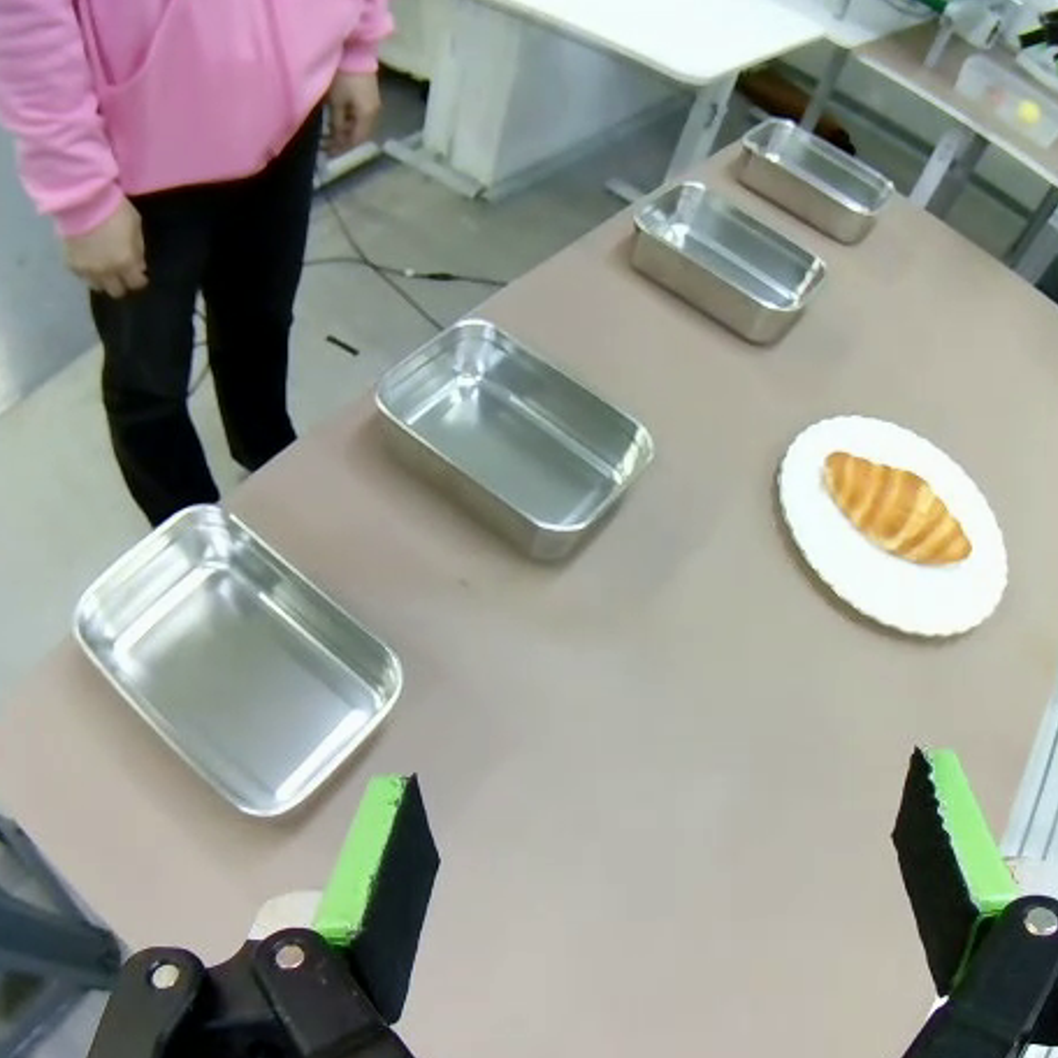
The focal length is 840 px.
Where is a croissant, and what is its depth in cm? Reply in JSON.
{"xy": [892, 504], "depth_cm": 68.2}
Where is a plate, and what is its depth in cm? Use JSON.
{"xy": [912, 597], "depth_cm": 65.7}
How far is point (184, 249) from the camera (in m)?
0.880
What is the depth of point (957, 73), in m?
1.684
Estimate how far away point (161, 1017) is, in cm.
7.9
